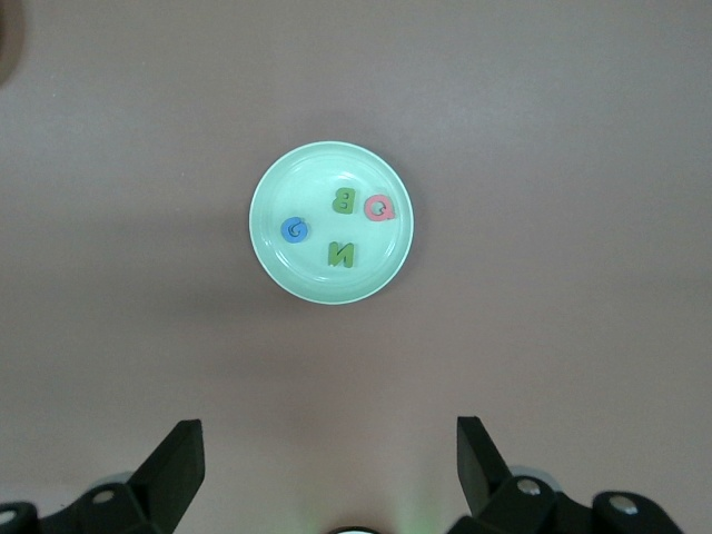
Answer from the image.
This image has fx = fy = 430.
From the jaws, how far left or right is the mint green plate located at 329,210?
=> left by 0.021 meters
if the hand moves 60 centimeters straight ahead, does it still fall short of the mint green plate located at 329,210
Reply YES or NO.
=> NO
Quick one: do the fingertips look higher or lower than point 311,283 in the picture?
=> lower
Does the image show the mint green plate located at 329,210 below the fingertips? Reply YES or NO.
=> NO
